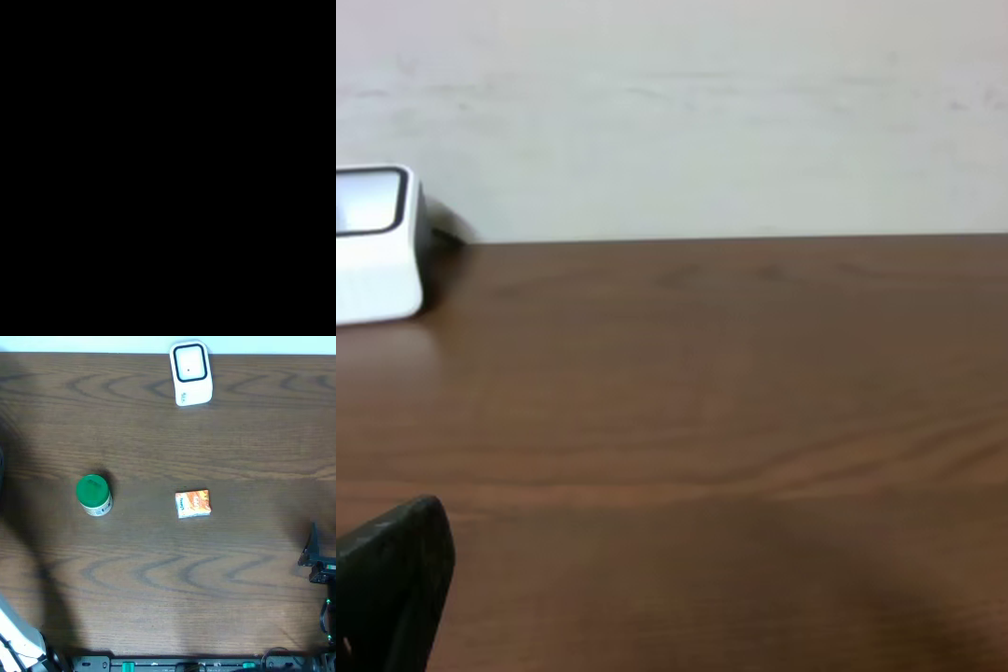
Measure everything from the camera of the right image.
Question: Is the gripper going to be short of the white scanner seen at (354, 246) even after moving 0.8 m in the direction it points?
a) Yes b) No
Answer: b

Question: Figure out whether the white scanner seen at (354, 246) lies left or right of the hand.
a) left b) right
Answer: a

